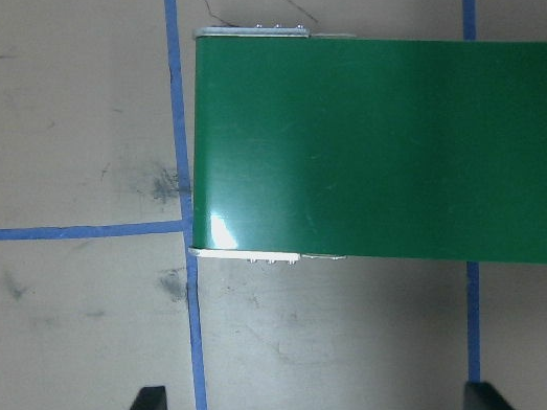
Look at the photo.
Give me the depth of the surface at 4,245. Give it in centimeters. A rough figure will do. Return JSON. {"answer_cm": 44}
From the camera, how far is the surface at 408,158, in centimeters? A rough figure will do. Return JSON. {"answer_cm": 34}
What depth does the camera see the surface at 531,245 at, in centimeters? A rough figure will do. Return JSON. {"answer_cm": 34}
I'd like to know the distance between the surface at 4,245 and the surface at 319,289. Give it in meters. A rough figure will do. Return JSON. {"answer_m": 0.29}
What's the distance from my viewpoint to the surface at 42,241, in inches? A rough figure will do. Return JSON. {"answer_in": 17}
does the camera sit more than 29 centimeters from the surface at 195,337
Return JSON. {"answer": true}
